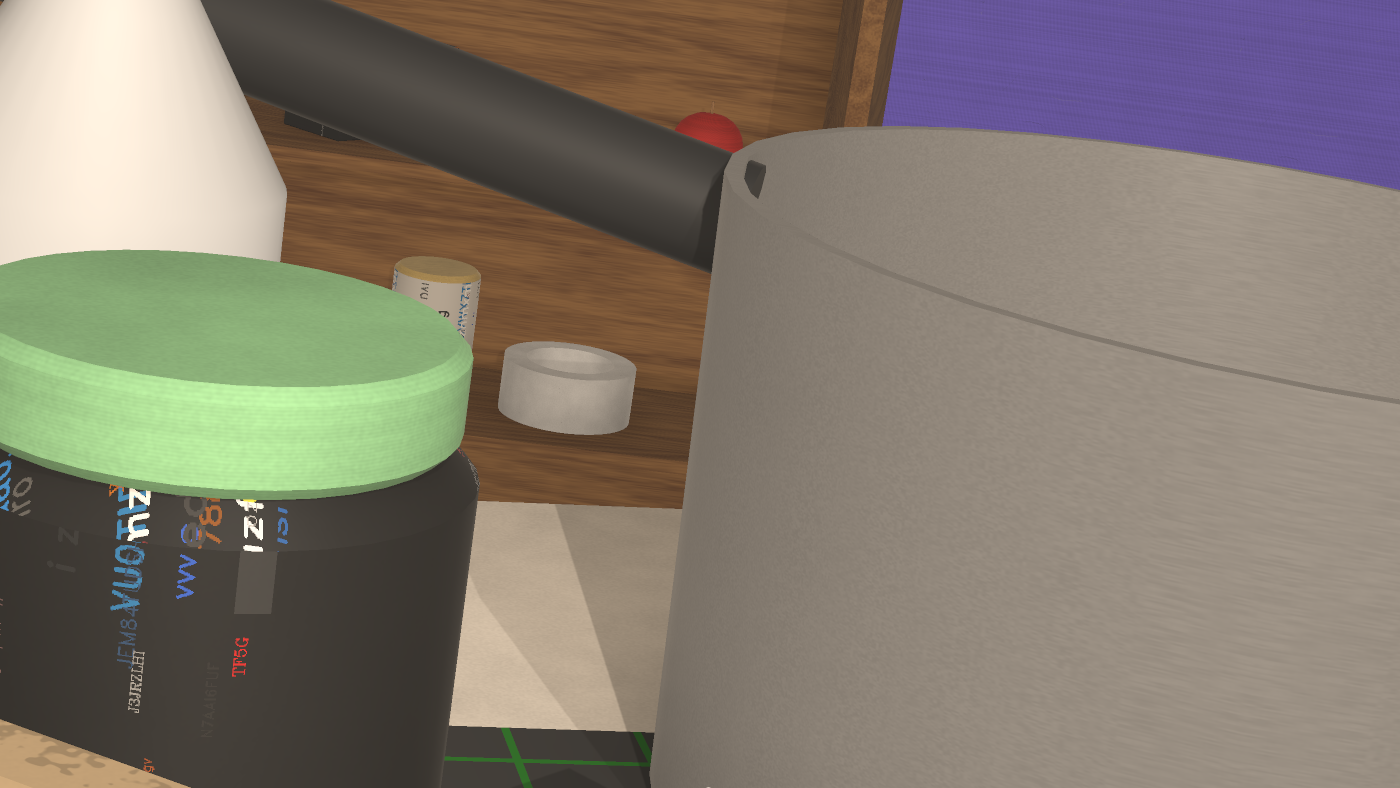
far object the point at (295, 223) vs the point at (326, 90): the point at (295, 223)
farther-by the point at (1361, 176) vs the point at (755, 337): 237.8 cm
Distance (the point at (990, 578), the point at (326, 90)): 16.1 cm
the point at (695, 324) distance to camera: 225.4 cm
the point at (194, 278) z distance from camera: 35.5 cm
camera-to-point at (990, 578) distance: 36.7 cm
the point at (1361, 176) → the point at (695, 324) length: 92.8 cm
